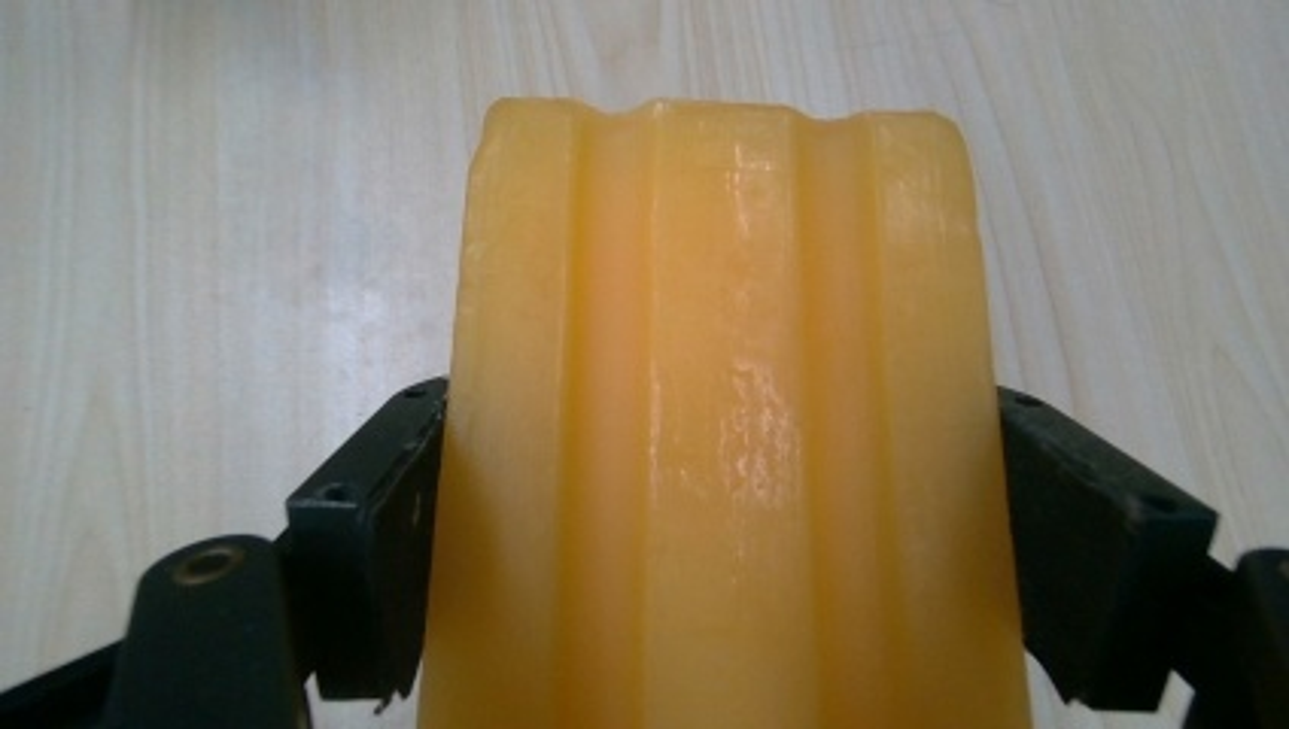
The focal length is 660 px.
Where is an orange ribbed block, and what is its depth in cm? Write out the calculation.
Location: (722, 545)
Endpoints: (451, 414), (995, 414)
Size in pixels = 995 - 451 = 544 px
Physical size ≈ 6.7 cm
Depth = focal length · physical size / size in pixels = 660 · 6.7 / 544 = 8.1 cm
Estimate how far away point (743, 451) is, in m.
0.078
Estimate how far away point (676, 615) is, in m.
0.074
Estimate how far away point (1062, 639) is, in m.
0.073
